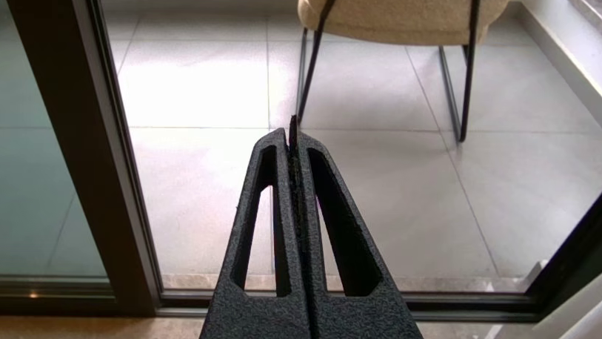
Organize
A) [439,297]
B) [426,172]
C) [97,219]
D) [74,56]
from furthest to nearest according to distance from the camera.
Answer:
[426,172]
[439,297]
[97,219]
[74,56]

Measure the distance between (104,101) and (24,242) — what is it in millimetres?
484

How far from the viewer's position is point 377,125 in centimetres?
175.7

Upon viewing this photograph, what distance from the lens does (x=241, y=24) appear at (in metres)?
2.195

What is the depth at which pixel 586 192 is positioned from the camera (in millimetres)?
1585

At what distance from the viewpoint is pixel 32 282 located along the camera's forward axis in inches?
42.09

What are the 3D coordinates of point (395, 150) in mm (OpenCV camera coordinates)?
(312, -63, 1673)

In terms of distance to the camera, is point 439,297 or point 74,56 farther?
point 439,297

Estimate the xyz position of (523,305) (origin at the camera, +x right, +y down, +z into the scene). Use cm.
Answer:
(53.0, 32.7, 121.5)

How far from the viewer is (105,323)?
1086 mm

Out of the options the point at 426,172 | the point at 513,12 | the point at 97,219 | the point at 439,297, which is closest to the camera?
the point at 97,219

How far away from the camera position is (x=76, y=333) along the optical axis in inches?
41.80

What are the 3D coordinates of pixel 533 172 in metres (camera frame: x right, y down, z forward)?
(0.742, 0.011, 1.641)

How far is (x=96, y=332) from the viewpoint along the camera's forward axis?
1.070 m

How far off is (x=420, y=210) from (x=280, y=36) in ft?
3.481

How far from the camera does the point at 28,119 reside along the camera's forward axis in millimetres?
754

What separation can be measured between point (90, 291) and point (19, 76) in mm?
576

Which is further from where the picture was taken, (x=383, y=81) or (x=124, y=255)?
(x=383, y=81)

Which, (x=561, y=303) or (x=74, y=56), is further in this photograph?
(x=561, y=303)

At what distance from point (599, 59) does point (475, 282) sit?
1.073 metres

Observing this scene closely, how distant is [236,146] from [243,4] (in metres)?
0.947

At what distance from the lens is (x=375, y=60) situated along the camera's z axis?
2.057 m

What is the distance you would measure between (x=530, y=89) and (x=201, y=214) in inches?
54.48
